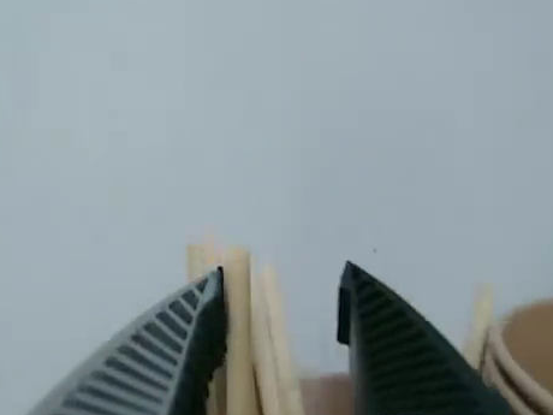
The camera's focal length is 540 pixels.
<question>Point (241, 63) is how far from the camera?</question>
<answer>30.2 cm, roughly.</answer>
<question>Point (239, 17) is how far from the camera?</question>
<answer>29.4 cm, roughly.</answer>
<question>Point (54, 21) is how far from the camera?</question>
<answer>26.5 cm, roughly.</answer>
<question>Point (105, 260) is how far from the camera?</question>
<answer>31.2 cm, roughly.</answer>
